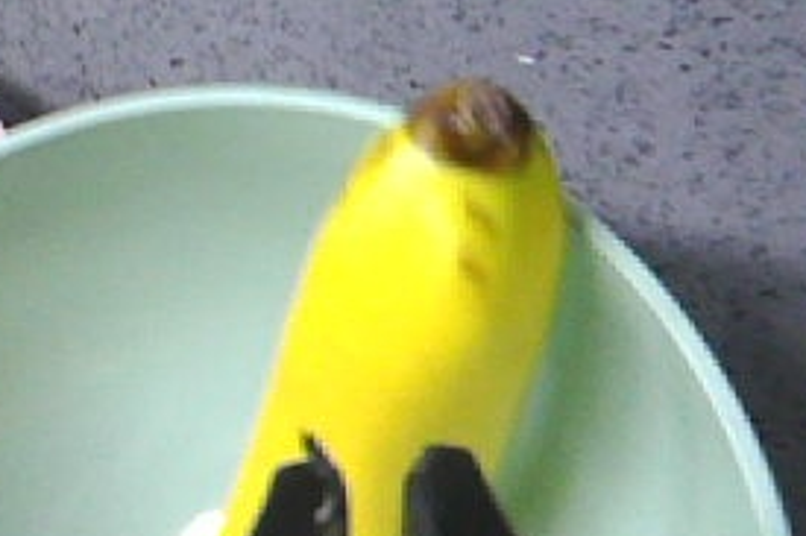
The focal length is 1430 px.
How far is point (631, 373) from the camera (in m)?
0.230
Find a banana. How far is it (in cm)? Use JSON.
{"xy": [420, 323], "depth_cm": 21.0}
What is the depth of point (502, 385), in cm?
22.1
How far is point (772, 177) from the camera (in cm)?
32.8
